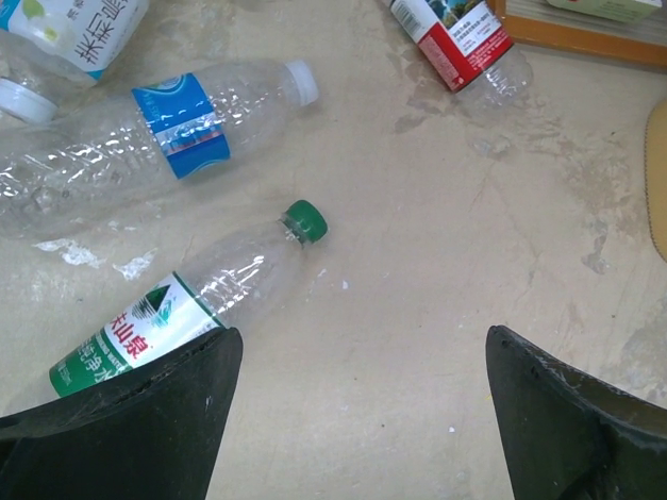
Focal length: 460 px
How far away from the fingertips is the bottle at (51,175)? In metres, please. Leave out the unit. 0.269
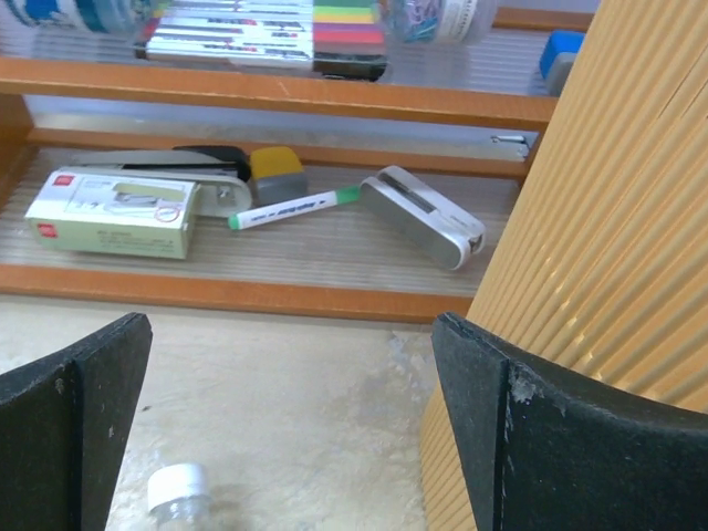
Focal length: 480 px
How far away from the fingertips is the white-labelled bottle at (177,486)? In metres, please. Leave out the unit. 0.135
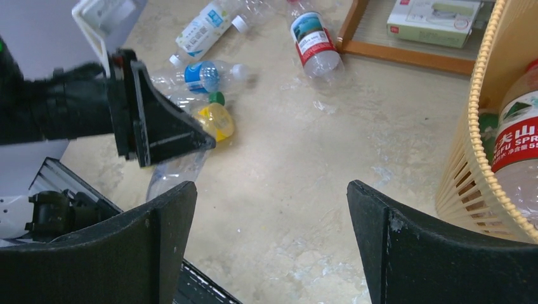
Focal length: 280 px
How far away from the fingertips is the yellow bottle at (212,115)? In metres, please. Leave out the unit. 0.358
